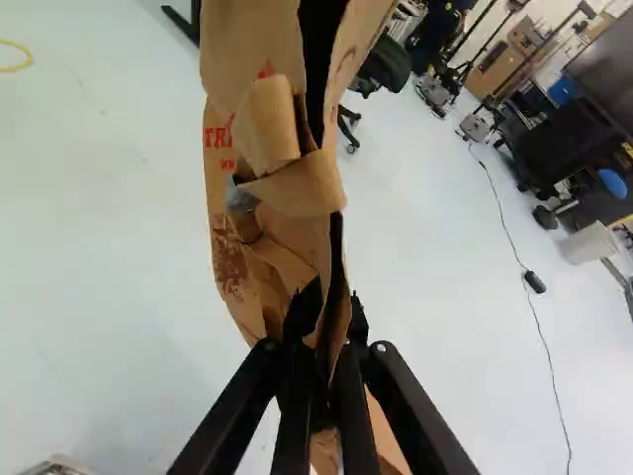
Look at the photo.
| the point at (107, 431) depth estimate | 24.1 inches |
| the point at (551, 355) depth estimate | 61.0 inches |
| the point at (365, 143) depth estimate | 74.4 inches |
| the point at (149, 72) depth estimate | 51.1 inches |
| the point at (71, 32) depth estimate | 47.4 inches |
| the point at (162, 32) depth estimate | 60.1 inches |
